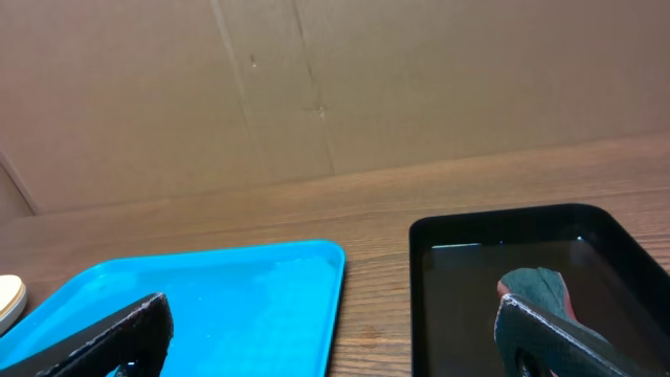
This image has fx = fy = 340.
[request] tcp to the black tray at (566, 237) along the approach axis, how far
A. 3.3 inches B. 8.9 inches C. 5.4 inches D. 2.0 inches
[reply] B
[request] How far do the fingertips need to slide left or right to match up with the black tray at (566, 237)?
A. right: 9.5 inches B. left: 9.5 inches
[reply] A
